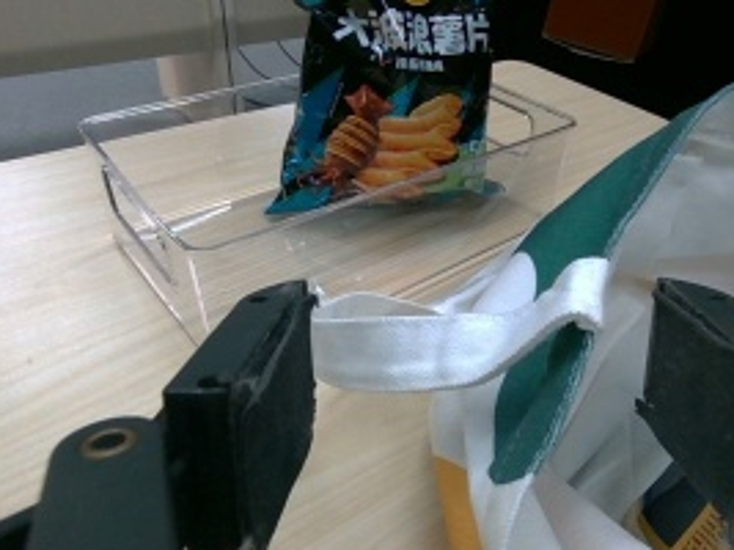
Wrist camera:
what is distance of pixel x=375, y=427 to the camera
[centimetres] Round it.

28

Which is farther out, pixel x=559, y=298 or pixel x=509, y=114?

pixel x=509, y=114

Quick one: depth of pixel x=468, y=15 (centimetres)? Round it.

36

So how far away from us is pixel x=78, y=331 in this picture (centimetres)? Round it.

33

